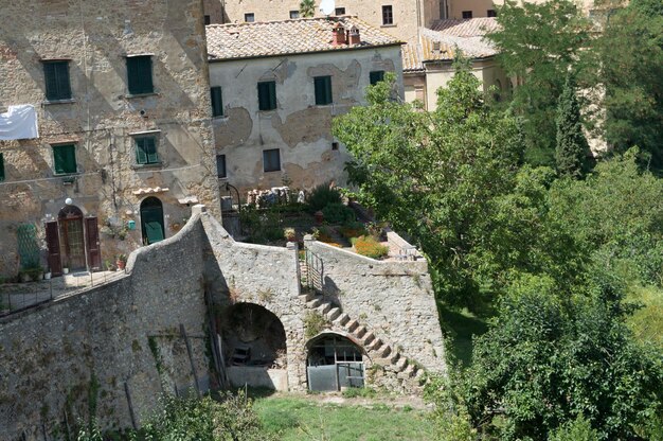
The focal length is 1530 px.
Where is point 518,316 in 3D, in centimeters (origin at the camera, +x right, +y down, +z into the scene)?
(452, 232, 3697)

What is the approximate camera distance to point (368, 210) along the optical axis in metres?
52.3

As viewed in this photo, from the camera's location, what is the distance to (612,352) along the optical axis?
3603 cm

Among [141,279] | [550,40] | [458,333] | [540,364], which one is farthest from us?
[550,40]

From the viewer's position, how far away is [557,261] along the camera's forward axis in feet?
160

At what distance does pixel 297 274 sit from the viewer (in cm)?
4478

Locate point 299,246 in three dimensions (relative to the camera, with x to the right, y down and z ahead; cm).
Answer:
(-101, 81, 4769)

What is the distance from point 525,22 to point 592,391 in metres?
38.2

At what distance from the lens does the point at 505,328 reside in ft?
121

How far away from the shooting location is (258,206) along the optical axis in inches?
2030

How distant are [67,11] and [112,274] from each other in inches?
311

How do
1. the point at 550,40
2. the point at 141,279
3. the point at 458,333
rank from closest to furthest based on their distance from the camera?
the point at 141,279 → the point at 458,333 → the point at 550,40

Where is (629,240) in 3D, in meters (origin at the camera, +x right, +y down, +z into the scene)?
(11.96, 0.79, 61.34)

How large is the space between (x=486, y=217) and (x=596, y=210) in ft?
51.4

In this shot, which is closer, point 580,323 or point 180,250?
point 580,323

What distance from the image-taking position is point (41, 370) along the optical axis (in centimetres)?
3744

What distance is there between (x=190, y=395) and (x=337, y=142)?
15757 millimetres

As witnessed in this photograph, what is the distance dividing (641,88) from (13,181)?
115 ft

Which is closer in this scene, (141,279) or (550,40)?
(141,279)

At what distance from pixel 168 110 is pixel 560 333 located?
15.7m

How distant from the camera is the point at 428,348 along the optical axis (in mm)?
44875

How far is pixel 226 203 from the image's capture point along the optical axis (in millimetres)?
51469

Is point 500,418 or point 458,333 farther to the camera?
point 458,333
